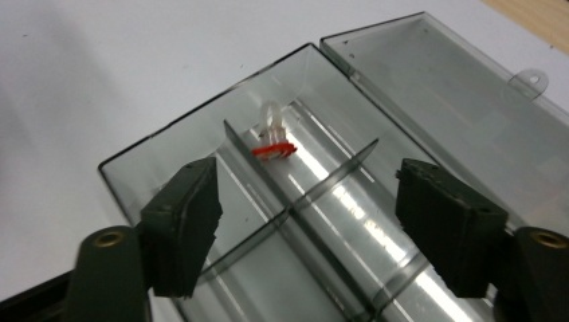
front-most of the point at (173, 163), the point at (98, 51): The point at (173, 163)
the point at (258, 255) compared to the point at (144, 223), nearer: The point at (144, 223)
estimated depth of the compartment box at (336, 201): 16.7 cm
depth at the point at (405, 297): 14.7 cm
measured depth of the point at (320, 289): 14.8 cm
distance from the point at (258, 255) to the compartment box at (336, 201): 5.2 cm
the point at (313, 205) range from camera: 16.5 cm
